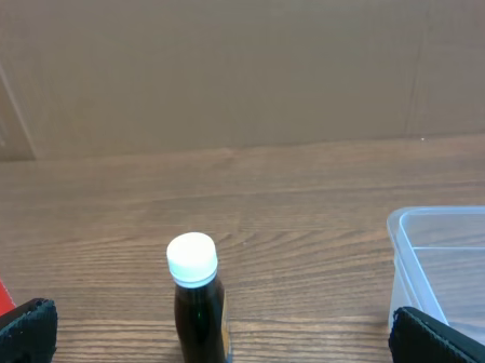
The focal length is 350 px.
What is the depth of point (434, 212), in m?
0.238
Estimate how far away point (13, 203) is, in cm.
52.0
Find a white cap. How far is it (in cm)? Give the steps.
Position in the image: (191, 252)
Edges: (187, 234), (198, 287)
Apparent size = √((198 - 187)² + (287 - 234)²) = 54 px
Real size ≈ 3.3 cm
Distance from the camera = focal length × real size / apparent size = 350 × 3.3 / 54 = 21.4 cm
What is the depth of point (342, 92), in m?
0.557
